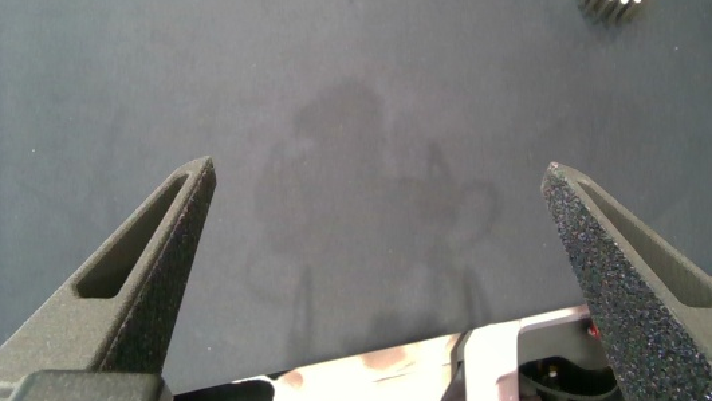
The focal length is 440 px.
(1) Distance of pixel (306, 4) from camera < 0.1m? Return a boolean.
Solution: false
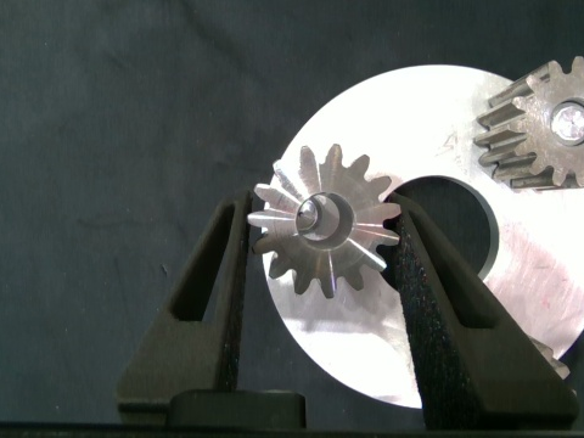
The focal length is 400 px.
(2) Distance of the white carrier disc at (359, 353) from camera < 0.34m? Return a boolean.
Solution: true
